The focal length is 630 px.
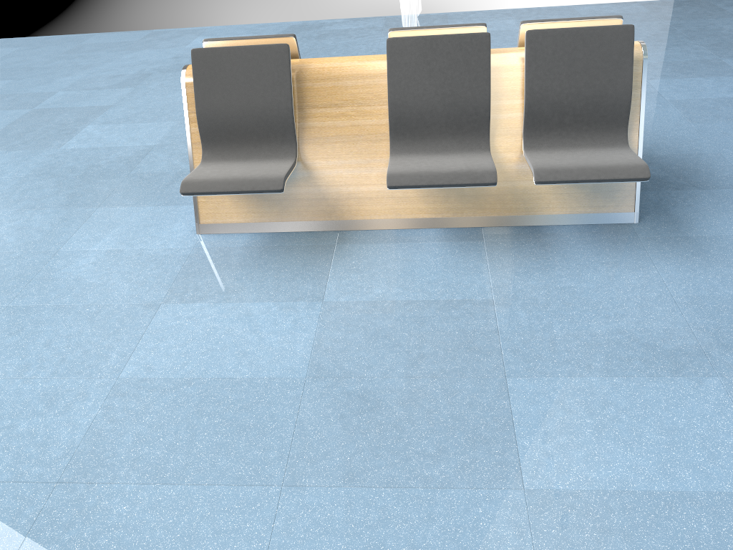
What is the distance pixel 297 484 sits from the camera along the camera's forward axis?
6.48ft

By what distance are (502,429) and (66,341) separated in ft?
5.99

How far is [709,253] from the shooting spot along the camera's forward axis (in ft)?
9.52

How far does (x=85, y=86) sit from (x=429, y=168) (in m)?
4.51

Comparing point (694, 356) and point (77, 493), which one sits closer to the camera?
point (77, 493)

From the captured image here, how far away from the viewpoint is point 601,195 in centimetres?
316

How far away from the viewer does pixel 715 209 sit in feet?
10.6

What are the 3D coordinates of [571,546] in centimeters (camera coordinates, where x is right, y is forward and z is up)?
(56, 174, -74)

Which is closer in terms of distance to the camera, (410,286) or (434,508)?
(434,508)

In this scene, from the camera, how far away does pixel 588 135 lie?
10.1ft

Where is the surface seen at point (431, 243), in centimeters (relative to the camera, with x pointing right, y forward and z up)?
(32, 314, 15)

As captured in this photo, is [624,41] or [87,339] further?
[624,41]

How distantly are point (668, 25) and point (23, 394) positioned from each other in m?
6.65

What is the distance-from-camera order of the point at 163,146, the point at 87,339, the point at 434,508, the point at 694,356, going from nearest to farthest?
the point at 434,508 < the point at 694,356 < the point at 87,339 < the point at 163,146

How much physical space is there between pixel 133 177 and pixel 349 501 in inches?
116

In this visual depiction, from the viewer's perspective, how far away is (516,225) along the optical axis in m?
3.23

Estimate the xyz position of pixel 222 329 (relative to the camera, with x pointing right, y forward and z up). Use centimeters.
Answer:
(-61, 267, -23)

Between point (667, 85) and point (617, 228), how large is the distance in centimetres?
239

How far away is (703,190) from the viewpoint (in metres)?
3.41

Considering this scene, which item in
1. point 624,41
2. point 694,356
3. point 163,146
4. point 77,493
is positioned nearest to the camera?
point 77,493

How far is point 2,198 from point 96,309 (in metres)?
1.67

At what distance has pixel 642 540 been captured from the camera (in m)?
1.74

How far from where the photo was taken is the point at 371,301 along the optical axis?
9.08 feet
